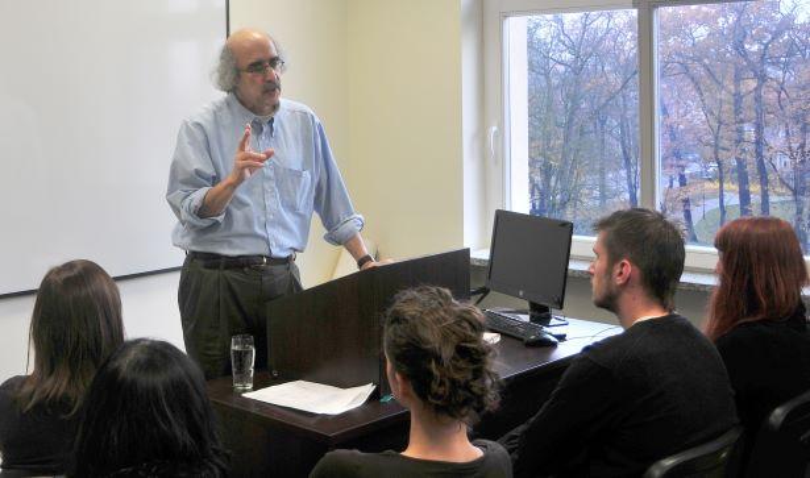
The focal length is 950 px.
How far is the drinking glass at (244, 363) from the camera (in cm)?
257.2
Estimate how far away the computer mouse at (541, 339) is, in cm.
305.5
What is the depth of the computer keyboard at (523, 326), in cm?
322.7
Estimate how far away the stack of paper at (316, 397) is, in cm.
245.3
